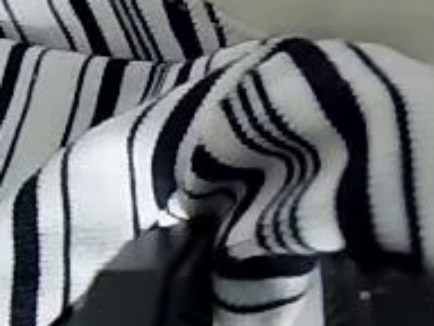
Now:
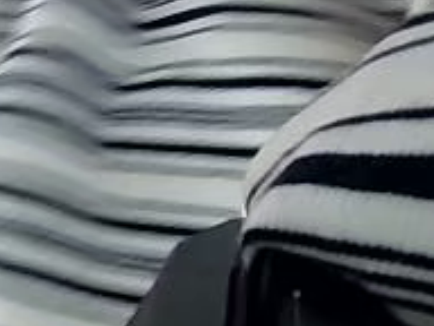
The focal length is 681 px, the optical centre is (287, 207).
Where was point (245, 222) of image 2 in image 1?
moved
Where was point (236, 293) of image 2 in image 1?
on the gripper
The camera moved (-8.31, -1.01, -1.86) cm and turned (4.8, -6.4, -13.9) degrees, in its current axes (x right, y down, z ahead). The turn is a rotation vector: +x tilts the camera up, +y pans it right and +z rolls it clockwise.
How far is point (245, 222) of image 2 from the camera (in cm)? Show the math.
In image 1: it moved, so can't triangulate
Depth ≈ 7.7 cm
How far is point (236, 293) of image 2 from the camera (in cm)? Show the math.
In image 1: it moves with the camera, so can't triangulate
Depth ≈ 6.8 cm
